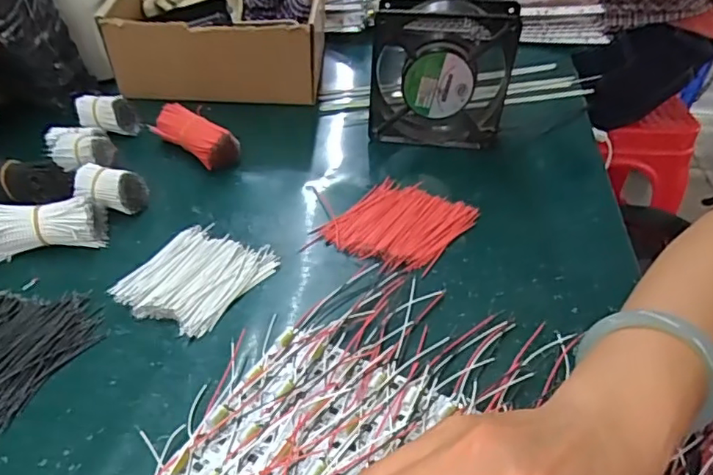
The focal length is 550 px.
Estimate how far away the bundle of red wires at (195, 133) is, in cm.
52.0
